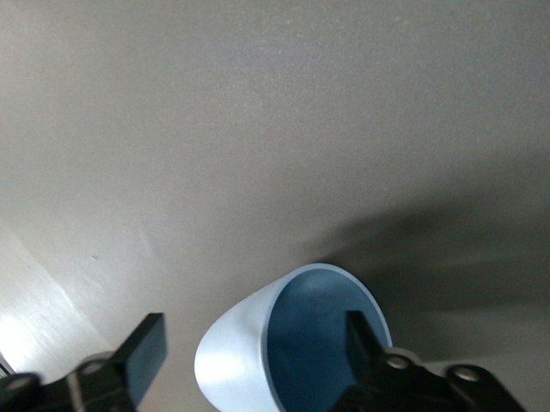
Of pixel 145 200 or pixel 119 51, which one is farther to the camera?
pixel 145 200

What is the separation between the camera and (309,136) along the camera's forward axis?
0.505 feet

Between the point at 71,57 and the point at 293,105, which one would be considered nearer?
the point at 293,105

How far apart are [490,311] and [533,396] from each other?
0.165 feet

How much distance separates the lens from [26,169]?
31.6cm

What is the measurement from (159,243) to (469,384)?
22.2 centimetres

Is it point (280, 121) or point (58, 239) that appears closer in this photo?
point (280, 121)

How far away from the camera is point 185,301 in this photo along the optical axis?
0.925 ft

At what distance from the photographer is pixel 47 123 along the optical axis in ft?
0.851

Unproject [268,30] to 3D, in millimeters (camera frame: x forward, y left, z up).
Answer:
(141, 4, 76)

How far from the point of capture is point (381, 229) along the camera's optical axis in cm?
15.7

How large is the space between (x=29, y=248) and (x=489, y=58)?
0.495 metres

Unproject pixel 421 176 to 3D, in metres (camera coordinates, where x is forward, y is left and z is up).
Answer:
(0.137, -0.059, 0.014)

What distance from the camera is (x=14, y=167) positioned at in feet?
1.071

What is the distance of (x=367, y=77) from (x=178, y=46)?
98 mm

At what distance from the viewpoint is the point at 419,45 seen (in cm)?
11.6

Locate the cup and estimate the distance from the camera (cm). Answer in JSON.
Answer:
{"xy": [230, 354], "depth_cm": 15.6}

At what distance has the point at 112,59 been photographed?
0.194 metres
